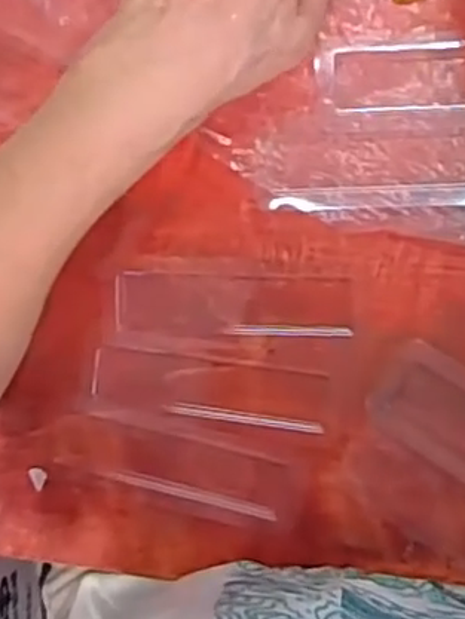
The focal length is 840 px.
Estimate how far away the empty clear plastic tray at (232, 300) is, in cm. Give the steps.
Edge pixels: (114, 304), (350, 304)
True size ≈ 12.3 cm
Apparent size = 350 − 114 = 236 px
Depth = focal length × true size / apparent size = 840 × 12.3 / 236 = 43.8 cm
